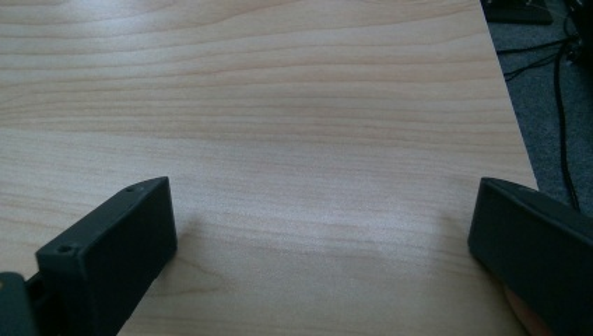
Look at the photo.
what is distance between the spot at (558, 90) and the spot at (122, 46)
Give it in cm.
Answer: 124.6
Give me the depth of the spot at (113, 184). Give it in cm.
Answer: 10.9
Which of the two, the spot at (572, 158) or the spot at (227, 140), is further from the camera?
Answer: spot at (572, 158)
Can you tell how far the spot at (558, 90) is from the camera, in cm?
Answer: 96.1
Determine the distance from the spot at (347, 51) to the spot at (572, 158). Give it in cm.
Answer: 104.9
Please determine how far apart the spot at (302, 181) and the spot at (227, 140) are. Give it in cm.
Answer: 3.4
